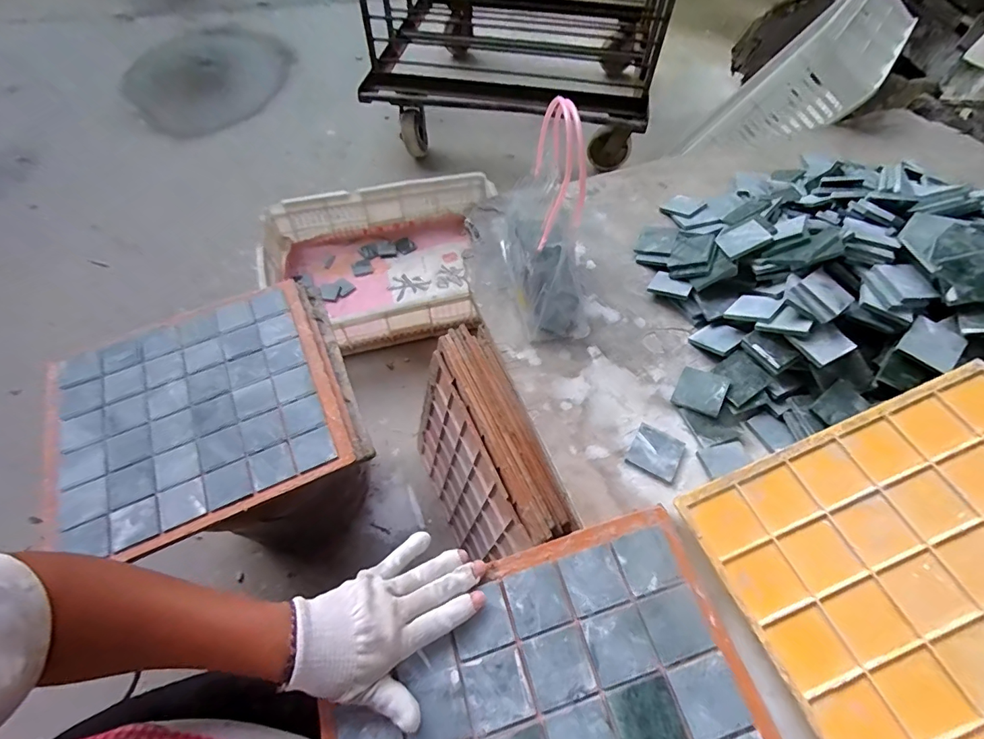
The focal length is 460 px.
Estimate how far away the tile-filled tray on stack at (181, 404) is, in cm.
58.8
